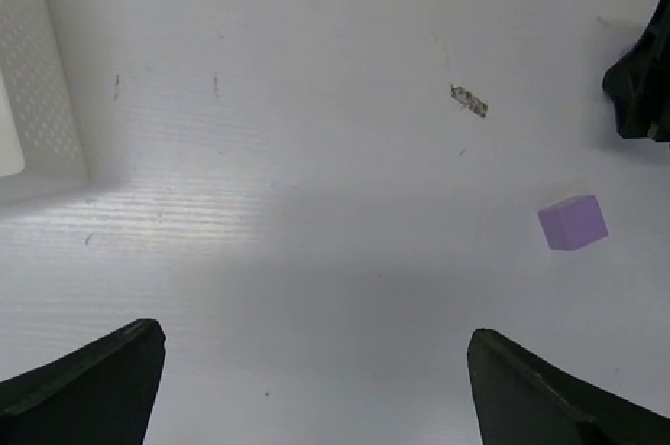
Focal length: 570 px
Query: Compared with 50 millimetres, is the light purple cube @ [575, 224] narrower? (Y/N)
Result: Y.
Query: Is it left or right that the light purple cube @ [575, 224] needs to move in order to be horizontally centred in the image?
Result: left
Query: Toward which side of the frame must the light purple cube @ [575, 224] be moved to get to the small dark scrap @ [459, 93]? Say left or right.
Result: left
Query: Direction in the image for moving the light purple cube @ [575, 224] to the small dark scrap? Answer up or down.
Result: up
